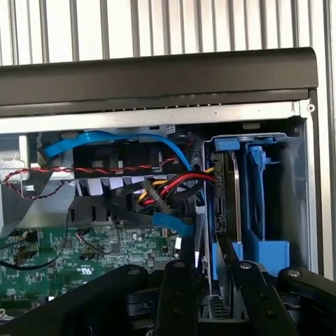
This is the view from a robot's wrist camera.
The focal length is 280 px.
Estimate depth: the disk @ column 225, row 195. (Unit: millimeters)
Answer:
198 mm
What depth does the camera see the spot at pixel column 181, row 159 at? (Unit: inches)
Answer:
9.6 in
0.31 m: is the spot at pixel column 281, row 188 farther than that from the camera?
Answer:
No
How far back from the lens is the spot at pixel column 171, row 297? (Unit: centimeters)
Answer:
8.2 cm
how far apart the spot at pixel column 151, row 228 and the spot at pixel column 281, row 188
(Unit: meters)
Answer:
0.170 m
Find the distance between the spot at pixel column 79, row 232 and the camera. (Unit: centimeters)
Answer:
33.1 cm
